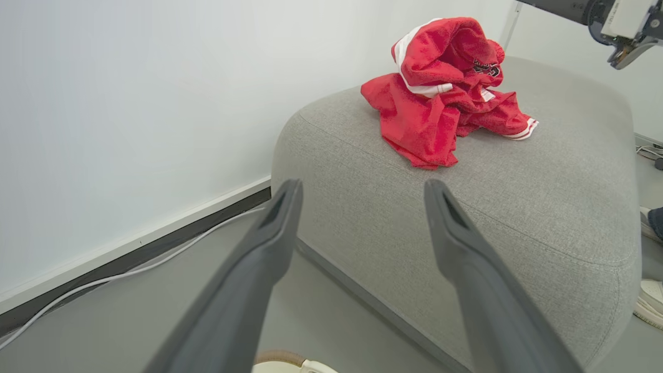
(1) How far into the scene is the spot at (x=542, y=275), counting from the camera? No need to be exact.
Solution: 292 mm
(2) Estimate the camera's range to the seat at pixel (x=516, y=195). No need to be exact.
Solution: 331 mm
(3) For my depth test, please say which of the spot at (x=182, y=83) and the spot at (x=423, y=258) is the farther object.
Solution: the spot at (x=182, y=83)
